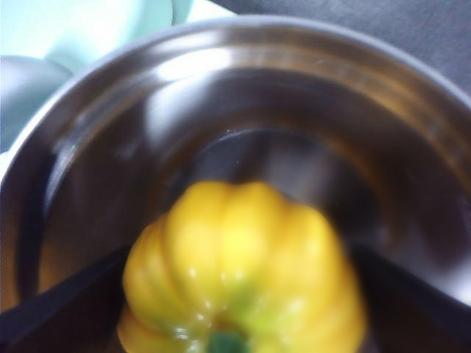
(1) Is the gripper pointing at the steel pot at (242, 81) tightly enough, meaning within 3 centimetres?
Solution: No
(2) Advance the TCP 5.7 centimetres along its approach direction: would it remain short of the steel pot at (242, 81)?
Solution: No
